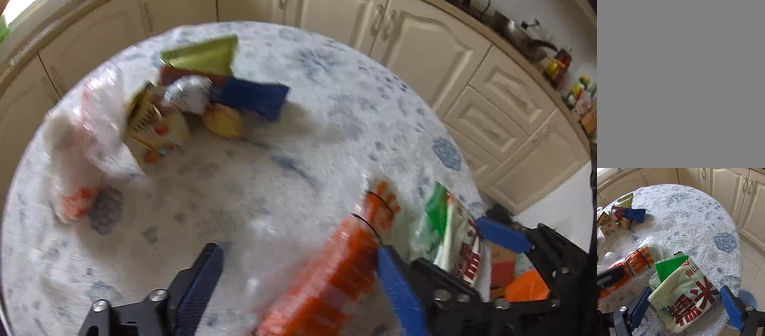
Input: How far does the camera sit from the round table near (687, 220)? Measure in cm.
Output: 18.3
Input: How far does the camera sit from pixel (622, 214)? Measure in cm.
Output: 19.1
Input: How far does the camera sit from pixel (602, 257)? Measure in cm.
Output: 17.4
